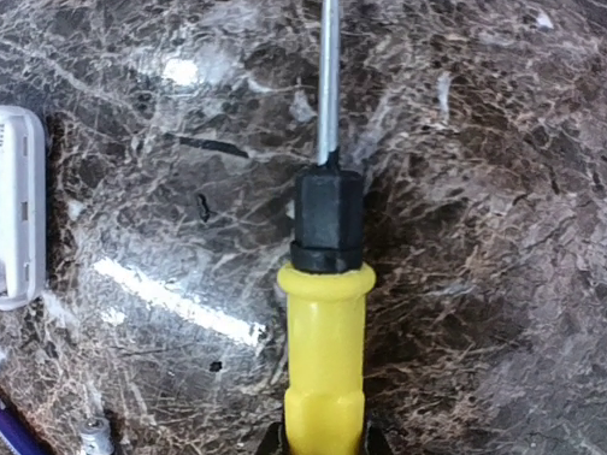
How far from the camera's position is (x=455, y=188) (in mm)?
83

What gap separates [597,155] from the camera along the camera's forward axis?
0.252 feet

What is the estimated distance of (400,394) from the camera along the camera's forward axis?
9.1 cm

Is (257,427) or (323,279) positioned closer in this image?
(323,279)

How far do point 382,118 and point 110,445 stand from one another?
116mm

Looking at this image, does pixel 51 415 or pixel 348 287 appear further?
pixel 51 415

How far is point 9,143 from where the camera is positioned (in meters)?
0.084

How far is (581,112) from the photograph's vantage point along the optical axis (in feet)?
0.250

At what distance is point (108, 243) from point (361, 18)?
0.081 metres

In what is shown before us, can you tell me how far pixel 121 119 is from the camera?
0.093 m

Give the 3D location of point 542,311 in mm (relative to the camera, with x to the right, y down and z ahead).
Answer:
(55, 19, 83)

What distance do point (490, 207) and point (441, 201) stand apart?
0.44 inches

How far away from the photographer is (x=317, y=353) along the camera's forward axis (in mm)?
75

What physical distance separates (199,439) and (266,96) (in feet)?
0.298

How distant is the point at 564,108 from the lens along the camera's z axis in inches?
3.03

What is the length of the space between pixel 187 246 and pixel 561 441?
111 millimetres

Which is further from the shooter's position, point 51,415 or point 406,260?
point 51,415

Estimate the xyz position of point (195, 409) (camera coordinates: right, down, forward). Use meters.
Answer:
(-0.029, 0.048, 0.100)

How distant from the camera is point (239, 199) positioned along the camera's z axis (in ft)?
0.298

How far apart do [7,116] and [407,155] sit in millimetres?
98

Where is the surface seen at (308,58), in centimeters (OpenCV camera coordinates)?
(0.1, -3.7, 8.5)
